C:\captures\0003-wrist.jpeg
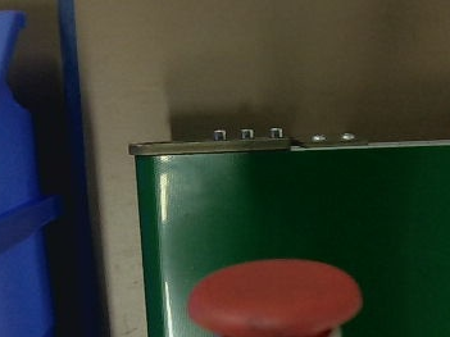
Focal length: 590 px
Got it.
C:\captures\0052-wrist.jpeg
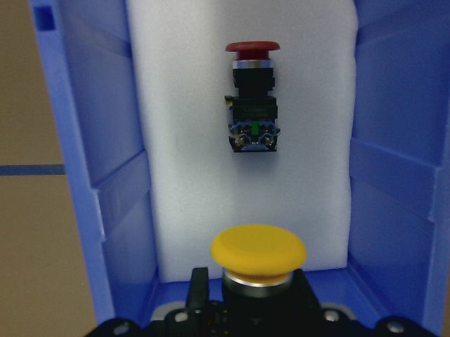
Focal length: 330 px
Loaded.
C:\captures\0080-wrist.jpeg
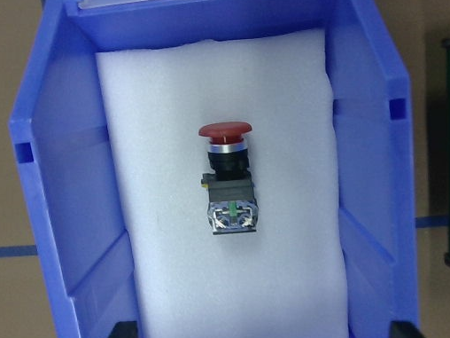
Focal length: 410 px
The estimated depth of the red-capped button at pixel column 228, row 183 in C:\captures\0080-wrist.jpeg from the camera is 11.4 inches.
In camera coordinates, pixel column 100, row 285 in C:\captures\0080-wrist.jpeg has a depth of 10.5 inches.
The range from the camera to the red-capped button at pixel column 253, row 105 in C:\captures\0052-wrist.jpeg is 9.1 inches.
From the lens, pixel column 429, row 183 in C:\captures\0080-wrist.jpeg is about 13.6 inches away.
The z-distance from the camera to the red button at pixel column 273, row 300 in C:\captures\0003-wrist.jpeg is 5.7 inches.
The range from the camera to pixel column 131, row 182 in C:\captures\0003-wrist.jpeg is 14.7 inches.
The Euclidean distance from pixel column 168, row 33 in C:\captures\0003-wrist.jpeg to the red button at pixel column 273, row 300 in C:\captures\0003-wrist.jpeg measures 9.8 inches.
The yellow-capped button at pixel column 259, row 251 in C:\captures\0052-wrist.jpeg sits 5.5 inches from the camera.
